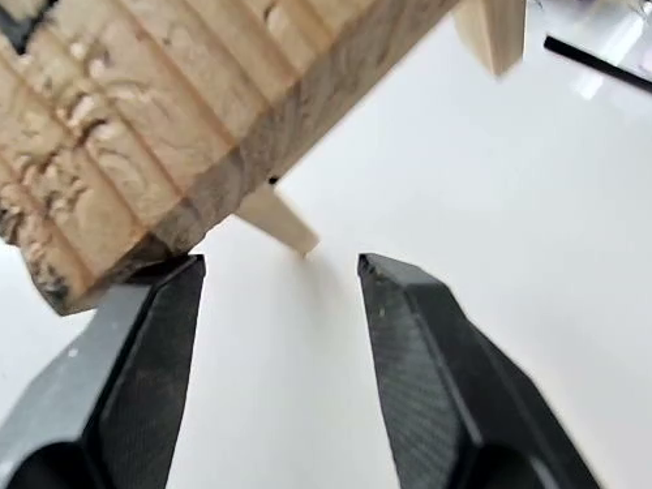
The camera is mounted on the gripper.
Work out how far point [58, 123] is from the camera's viewpoint.

7.4 centimeters.

Compare the depth of point [132, 357] and point [382, 350]; which is closer to the camera?

Point [132, 357].

How far into the scene is point [311, 48], counting from the camera?

7.3 centimeters.

What is the direct line distance between point [103, 127] and point [311, 48]?

4.3 centimeters.

What's the camera's distance to point [103, 127]?

7.4 centimeters.

